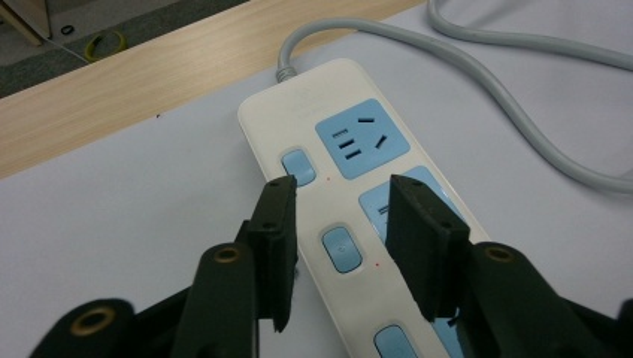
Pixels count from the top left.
Comparing the spot at pixel (360, 255) with the spot at pixel (106, 258), the nearer to the camera is the spot at pixel (360, 255).
Judging by eye, the spot at pixel (593, 102) is 7.4 inches from the camera.
Between the spot at pixel (161, 167) and the spot at pixel (514, 312), the one that lies farther from the camera is the spot at pixel (161, 167).
The spot at pixel (120, 29) appears at a camera distance of 48.0 inches.
The spot at pixel (559, 225) and the spot at pixel (514, 312) are 5.4 inches apart.
